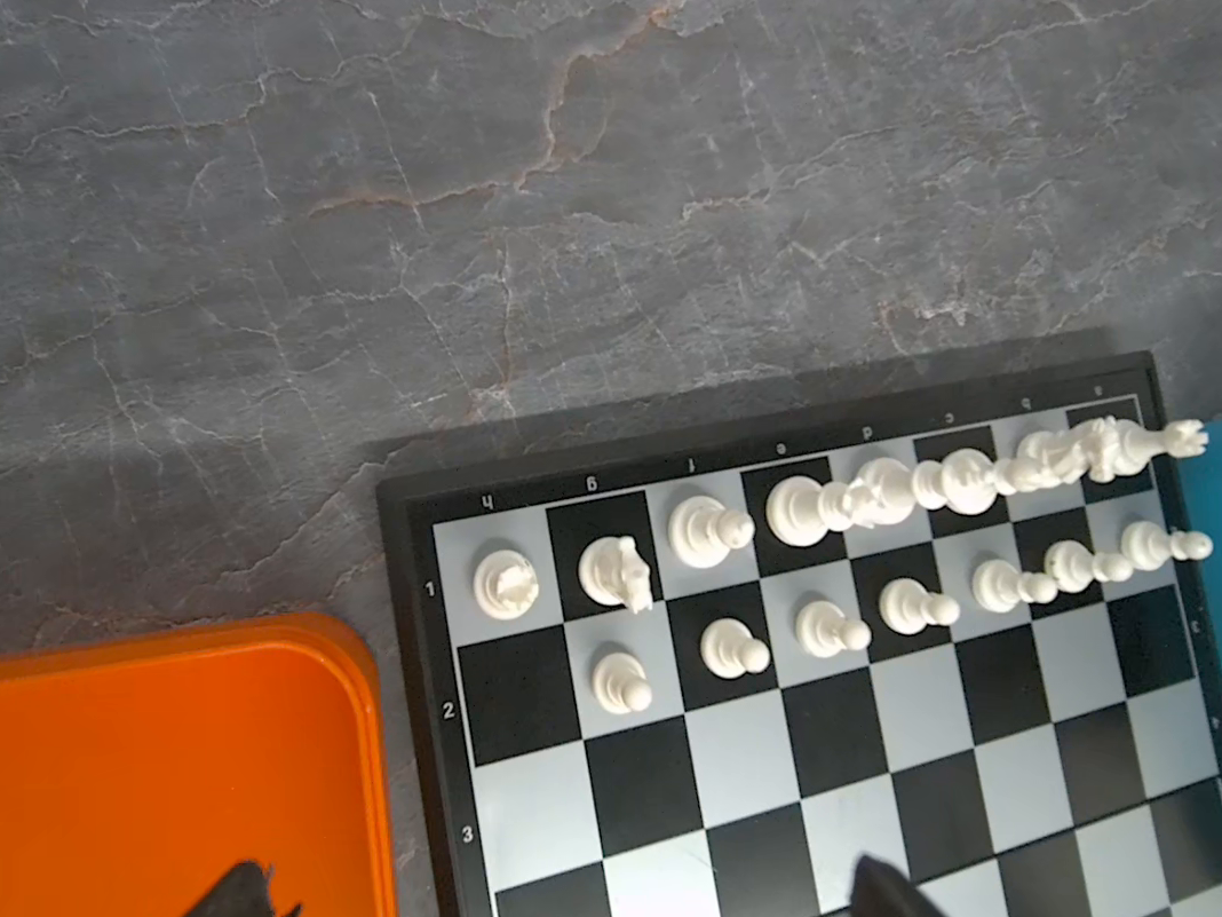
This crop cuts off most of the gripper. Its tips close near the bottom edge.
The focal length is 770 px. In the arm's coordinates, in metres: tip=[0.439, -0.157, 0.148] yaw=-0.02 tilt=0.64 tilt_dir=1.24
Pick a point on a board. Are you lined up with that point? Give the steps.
Board: pixel (841, 771)
Where the gripper would land if it went straight down: (461, 720)
Offset right in the image ≈ 0.116 m
Offset up in the image ≈ -0.020 m
Image right, in the arm's axes = (cos(yaw), sin(yaw)) = (cos(-0.02), sin(-0.02)) = (1.000, -0.020)
Image up, in the arm's axes = (-sin(yaw), cos(yaw)) = (0.020, 1.000)
Move = offset right * image right + offset up * image up = 0.116 * (1.000, -0.020) + (-0.020) * (0.020, 1.000) = (0.116, -0.022) m
Target = tip + move = (0.439, -0.157) + (0.116, -0.022) = (0.555, -0.179) m
Distance to move = sqrt(0.116^2 + (-0.022)^2) = 0.118 m
Lined up (within 0.02 m)? 0.118 >= 0.02, so no
